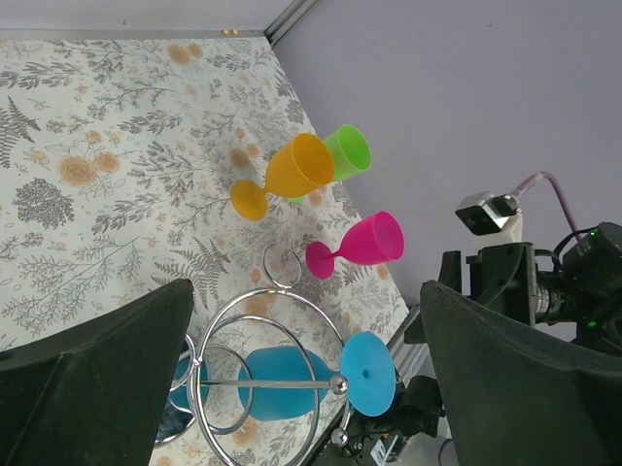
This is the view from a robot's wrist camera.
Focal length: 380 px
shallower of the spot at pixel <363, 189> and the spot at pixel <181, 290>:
spot at pixel <181, 290>
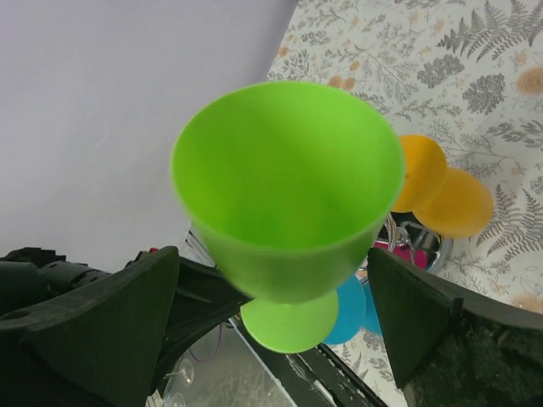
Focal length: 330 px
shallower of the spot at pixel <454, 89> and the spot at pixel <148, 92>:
spot at pixel <454, 89>
